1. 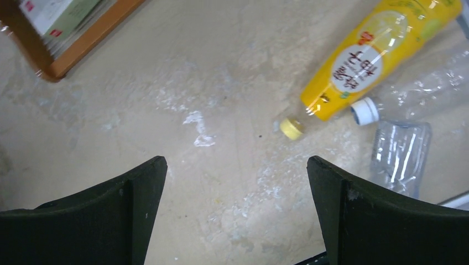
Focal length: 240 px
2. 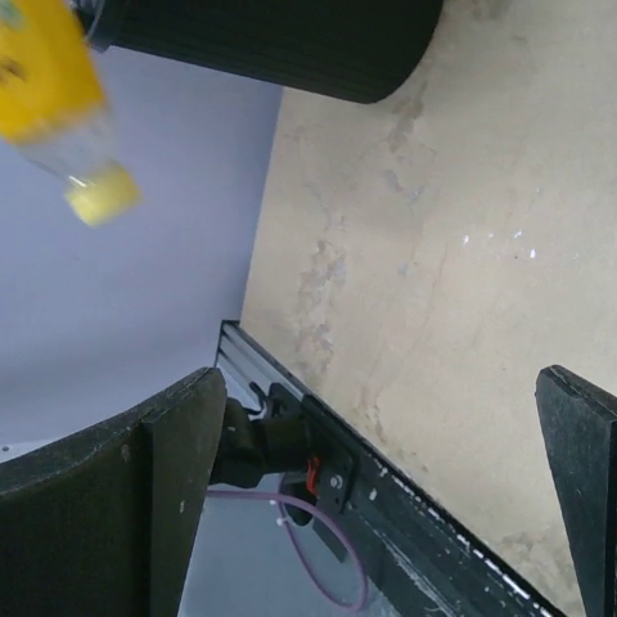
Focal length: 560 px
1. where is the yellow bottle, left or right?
left
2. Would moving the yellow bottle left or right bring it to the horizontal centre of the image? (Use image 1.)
left
